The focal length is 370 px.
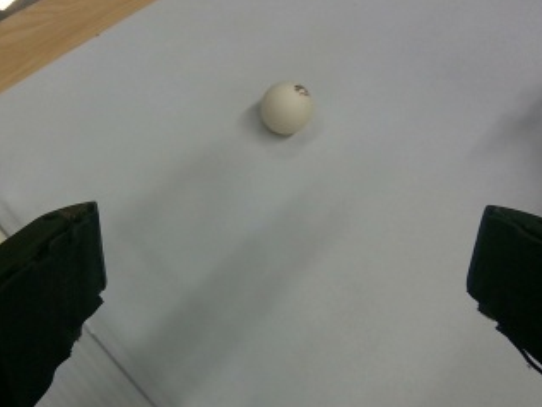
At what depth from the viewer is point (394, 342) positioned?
248 millimetres

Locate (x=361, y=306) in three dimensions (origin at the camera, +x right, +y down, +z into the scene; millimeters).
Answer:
(61, 70, 255)

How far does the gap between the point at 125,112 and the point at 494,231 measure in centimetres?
28.1

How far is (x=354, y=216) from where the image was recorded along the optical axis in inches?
11.09

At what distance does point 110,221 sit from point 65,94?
121mm

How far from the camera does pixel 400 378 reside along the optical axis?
24.0 centimetres

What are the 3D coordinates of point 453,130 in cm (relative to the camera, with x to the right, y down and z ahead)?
(15.6, -6.2, 32.5)

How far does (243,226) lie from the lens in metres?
0.267

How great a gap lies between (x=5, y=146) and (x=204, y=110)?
153 mm

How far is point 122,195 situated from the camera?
0.265 m

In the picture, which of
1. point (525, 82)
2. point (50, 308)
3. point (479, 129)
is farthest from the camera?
point (525, 82)

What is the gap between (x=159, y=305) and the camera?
0.239 m

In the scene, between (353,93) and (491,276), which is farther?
(353,93)

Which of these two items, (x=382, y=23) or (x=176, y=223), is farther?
(x=382, y=23)

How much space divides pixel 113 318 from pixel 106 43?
23.8 cm

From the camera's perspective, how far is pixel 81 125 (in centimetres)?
28.4

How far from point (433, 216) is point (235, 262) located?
156 mm

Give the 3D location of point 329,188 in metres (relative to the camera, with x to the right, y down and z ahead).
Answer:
(0.044, -0.011, 0.288)

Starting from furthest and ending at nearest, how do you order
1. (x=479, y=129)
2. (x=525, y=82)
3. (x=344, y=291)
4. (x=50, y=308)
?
(x=525, y=82) → (x=479, y=129) → (x=344, y=291) → (x=50, y=308)

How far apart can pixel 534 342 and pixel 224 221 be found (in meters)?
0.211

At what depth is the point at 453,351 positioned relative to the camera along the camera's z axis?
0.251 meters

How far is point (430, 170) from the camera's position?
30.6 cm

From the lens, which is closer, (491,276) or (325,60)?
(491,276)
